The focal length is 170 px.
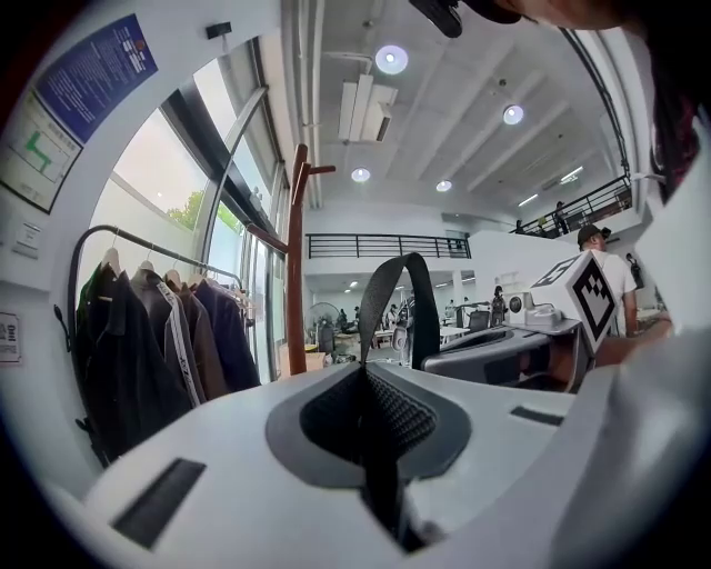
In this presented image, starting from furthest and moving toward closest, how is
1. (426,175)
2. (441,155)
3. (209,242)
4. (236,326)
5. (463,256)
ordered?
(463,256), (426,175), (441,155), (209,242), (236,326)

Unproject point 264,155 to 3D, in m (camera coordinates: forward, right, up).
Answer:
(2.320, -1.634, 2.249)

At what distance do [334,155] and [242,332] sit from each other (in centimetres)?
488.6

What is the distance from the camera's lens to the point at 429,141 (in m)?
3.60

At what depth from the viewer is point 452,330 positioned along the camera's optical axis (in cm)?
270.5

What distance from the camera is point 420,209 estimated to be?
18.245 ft

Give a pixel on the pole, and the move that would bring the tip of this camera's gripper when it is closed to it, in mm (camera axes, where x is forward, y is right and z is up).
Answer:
[294, 257], offset (204, -130, 102)

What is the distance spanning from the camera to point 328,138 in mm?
3352

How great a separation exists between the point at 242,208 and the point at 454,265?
6.22m

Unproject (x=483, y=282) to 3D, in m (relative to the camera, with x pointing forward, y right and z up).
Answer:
(5.079, 4.447, -0.035)

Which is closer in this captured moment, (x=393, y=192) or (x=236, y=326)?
(x=236, y=326)

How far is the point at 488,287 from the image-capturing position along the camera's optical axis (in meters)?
4.90

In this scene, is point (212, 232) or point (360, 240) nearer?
point (212, 232)

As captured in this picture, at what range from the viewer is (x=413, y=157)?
4.18m

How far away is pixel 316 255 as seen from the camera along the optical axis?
15.483ft

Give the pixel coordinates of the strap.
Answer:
(422, 317)

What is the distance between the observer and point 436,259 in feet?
17.81

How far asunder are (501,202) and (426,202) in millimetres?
3836

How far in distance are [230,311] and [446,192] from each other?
23.605ft
